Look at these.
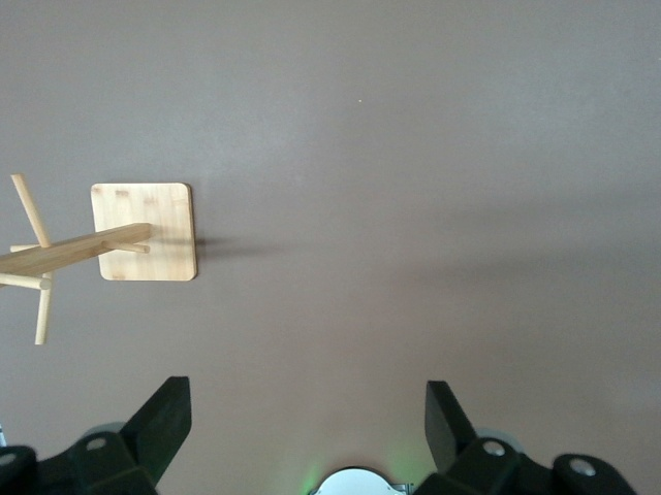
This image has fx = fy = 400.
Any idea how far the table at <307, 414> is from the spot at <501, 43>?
about 66.9cm
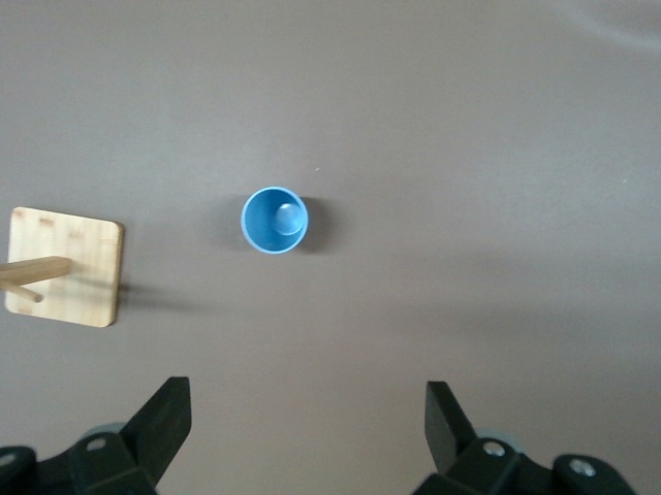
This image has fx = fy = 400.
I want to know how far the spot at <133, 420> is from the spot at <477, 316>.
about 53.5cm
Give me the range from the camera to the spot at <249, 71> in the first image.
about 59.8cm
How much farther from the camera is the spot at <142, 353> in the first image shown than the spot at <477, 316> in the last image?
11.7cm
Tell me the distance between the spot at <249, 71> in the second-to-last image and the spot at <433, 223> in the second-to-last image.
about 36.4cm
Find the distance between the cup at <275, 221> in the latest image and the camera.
about 57.5cm
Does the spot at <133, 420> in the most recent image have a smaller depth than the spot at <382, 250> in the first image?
yes
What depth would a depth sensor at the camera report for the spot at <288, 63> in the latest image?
about 55.3cm
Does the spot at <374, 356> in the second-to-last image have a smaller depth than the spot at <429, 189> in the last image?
no
